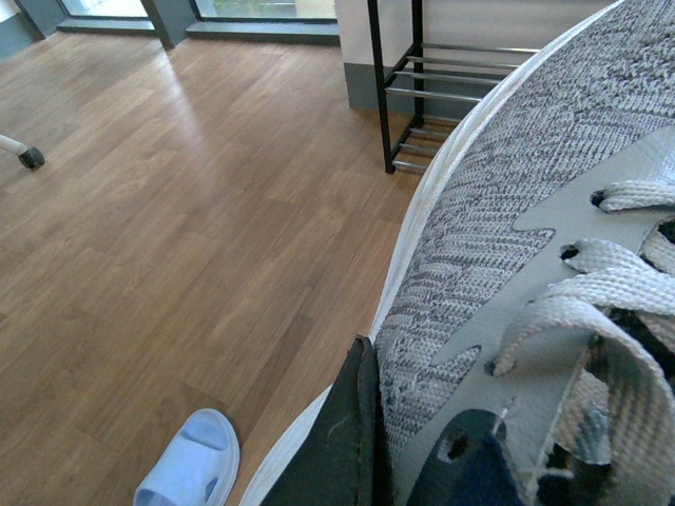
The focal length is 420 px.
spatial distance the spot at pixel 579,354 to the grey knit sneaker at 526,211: 3.4 centimeters
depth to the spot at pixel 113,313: 78.1 centimeters
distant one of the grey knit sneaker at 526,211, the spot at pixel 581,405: the grey knit sneaker at 526,211
